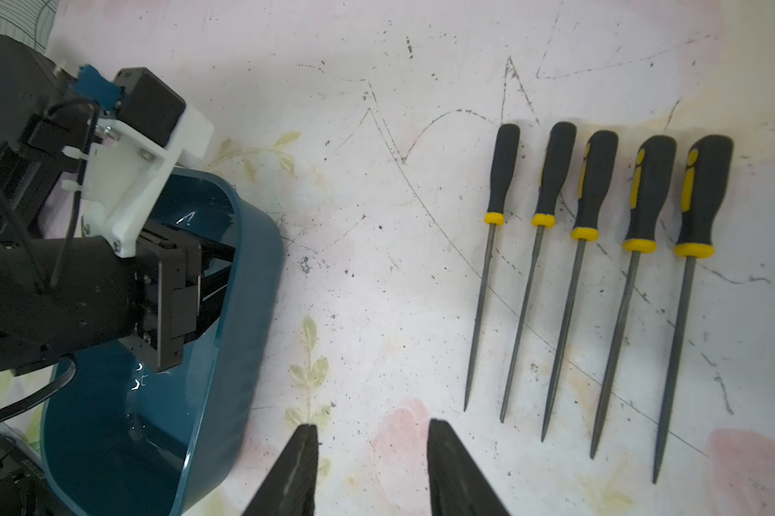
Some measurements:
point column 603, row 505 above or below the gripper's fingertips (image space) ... Below.
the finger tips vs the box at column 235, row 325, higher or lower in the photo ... Lower.
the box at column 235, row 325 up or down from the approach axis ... Down.
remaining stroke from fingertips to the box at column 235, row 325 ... 110 millimetres.
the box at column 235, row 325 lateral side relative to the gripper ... Left.
